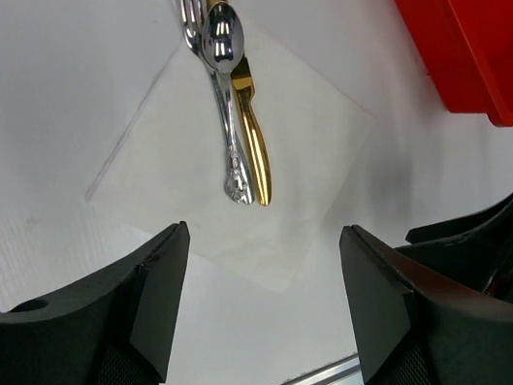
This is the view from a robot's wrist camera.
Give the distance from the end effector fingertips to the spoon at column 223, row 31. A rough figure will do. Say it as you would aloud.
twenty-one centimetres
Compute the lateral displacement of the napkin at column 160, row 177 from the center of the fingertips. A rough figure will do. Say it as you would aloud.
left nine centimetres
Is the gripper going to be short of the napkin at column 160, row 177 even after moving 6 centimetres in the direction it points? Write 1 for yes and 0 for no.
1
